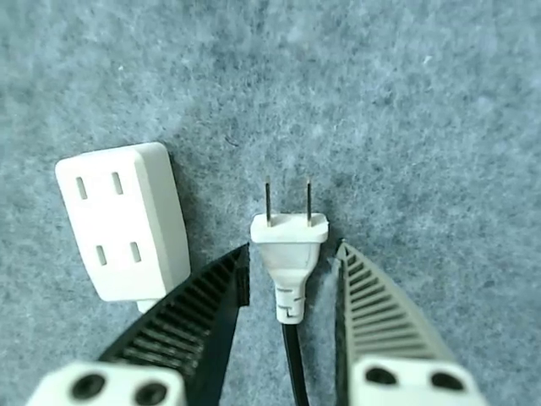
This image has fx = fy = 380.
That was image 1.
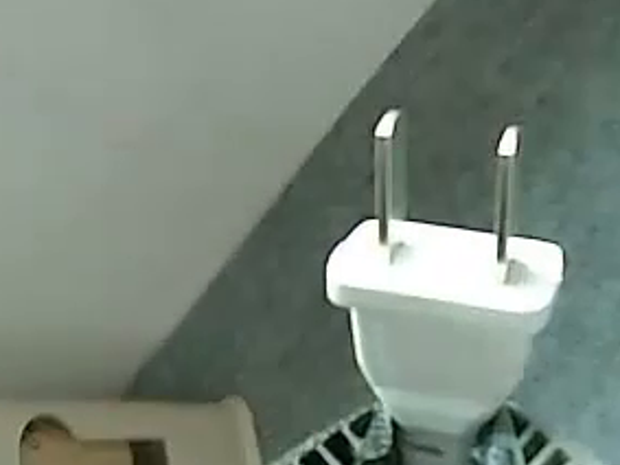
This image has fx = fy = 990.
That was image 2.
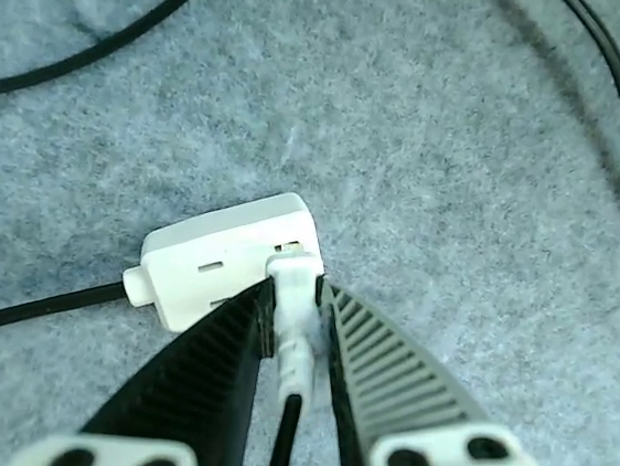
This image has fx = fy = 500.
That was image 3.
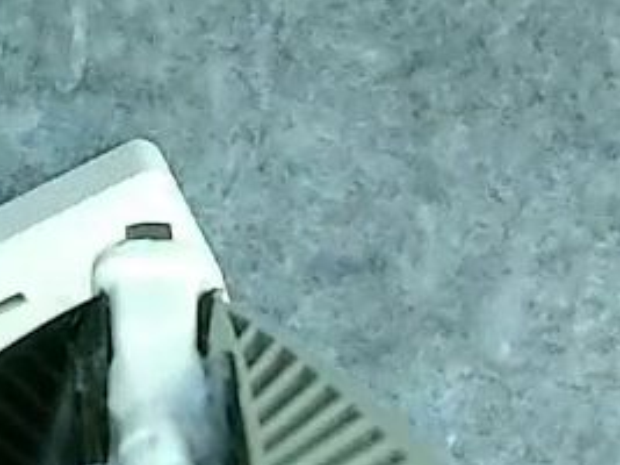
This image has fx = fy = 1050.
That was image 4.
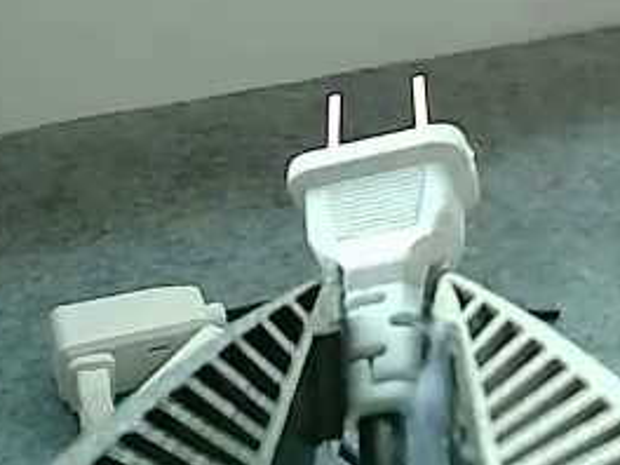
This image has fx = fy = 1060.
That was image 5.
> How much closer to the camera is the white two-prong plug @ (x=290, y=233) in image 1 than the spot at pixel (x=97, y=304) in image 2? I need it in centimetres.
50.4cm
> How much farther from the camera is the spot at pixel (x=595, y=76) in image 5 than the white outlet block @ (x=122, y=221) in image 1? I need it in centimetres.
48.2cm
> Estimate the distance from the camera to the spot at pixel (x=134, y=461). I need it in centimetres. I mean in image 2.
roughly 52.5cm
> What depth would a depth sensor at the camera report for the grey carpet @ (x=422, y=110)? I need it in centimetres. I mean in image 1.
roughly 11.5cm
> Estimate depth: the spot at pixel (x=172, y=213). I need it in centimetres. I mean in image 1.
roughly 12.5cm
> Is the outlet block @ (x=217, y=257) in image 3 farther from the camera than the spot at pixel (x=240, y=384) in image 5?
yes
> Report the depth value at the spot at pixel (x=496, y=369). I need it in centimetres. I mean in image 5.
roughly 10.9cm
